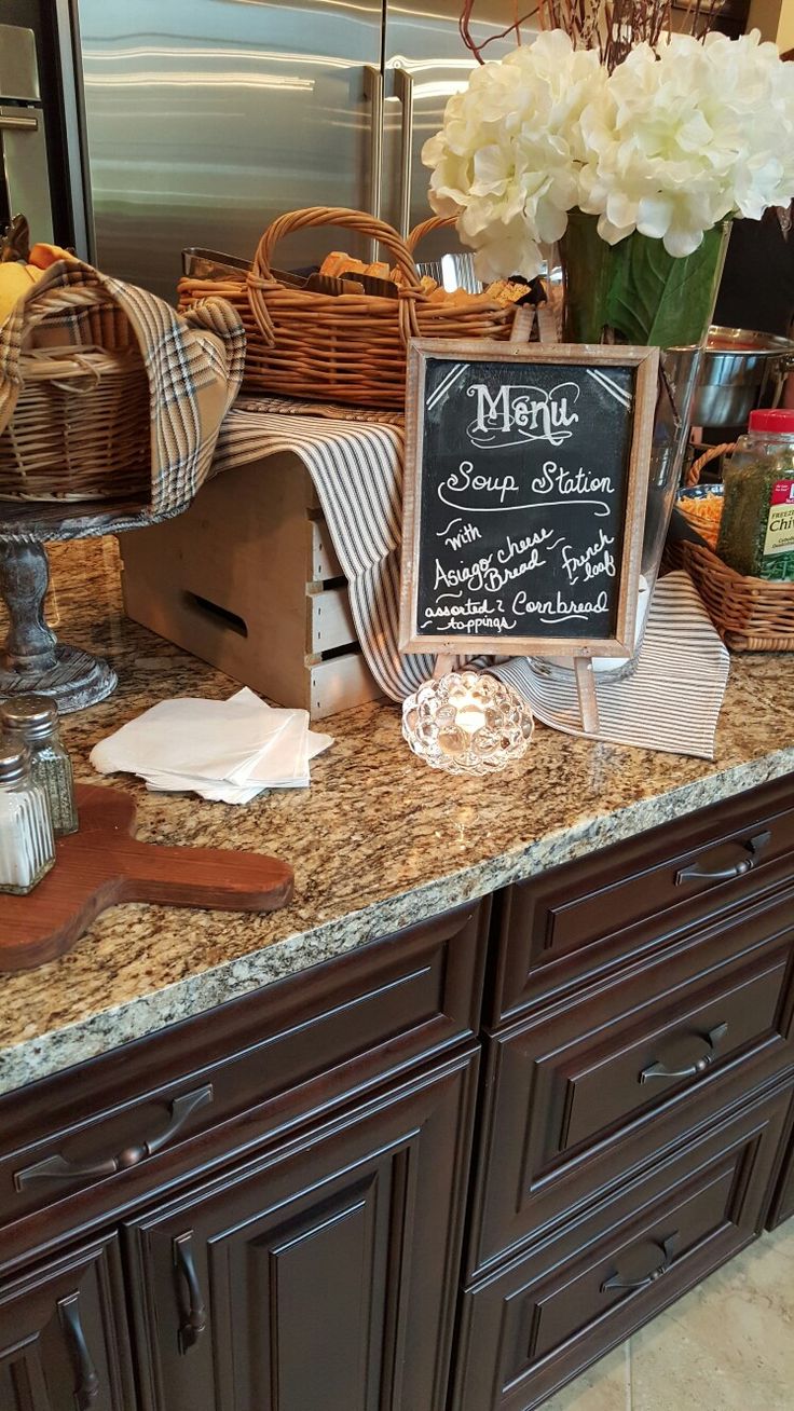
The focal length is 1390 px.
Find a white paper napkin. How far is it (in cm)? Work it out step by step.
Location: (215, 747)
Edge pixels: (93, 750), (330, 743)
Size in pixels = sqrt((330 - 93)^2 + (750 - 743)^2) = 237 px
Physical size ≈ 20.4 cm
Distance = focal length * physical size / size in pixels = 1390 * 20.4 / 237 = 119.6 cm
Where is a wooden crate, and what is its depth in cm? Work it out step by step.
Location: (254, 589)
Edge pixels: (187, 512), (356, 704)
Size in pixels = sqrt((356 - 187)^2 + (704 - 512)^2) = 256 px
Physical size ≈ 24.1 cm
Distance = focal length * physical size / size in pixels = 1390 * 24.1 / 256 = 130.9 cm
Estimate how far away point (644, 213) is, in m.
1.15
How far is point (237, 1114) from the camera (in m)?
1.07
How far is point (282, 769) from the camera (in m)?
1.18
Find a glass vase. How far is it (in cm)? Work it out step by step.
Location: (643, 320)
Edge pixels: (631, 672), (643, 236)
Size in pixels = sqrt((643 - 631)^2 + (672 - 236)^2) = 436 px
Physical size ≈ 39.6 cm
Distance = focal length * physical size / size in pixels = 1390 * 39.6 / 436 = 126.2 cm
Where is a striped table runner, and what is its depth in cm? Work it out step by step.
Location: (374, 585)
Edge pixels: (221, 427), (712, 733)
Size in pixels = sqrt((712 - 221)^2 + (733 - 427)^2) = 579 px
Physical size ≈ 53.8 cm
Distance = focal length * physical size / size in pixels = 1390 * 53.8 / 579 = 129.2 cm
